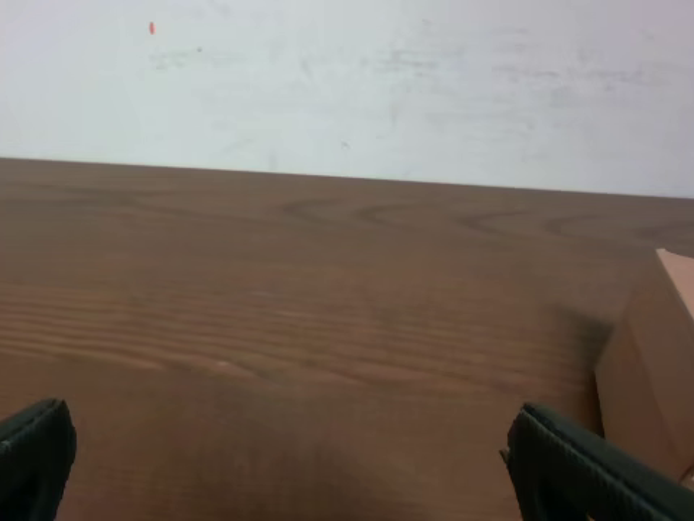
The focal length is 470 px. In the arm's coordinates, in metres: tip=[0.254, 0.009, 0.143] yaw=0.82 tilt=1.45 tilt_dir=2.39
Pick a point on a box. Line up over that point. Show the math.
Box: pixel (670, 369)
Going straight down, the gripper lands: below the picture
Offset right in the picture ≈ 0.188 m
Offset up in the picture ≈ 0.099 m
Picture right, in the arm's axes = (cos(yaw), sin(yaw)) = (cos(0.82), sin(0.82)) = (0.682, 0.731)
Picture up, in the arm's axes = (-sin(yaw), cos(yaw)) = (-0.731, 0.682)
Move = offset right · picture right + offset up · picture up = 0.188 · (0.682, 0.731) + 0.099 · (-0.731, 0.682) = (0.056, 0.205) m
Goal = tip + move = (0.254, 0.009) + (0.056, 0.205) = (0.310, 0.214) m
Length of the move = √(0.056² + 0.205²) = 0.213 m
Lined up already (within 0.02 m)? 0.213 ≥ 0.02, so no
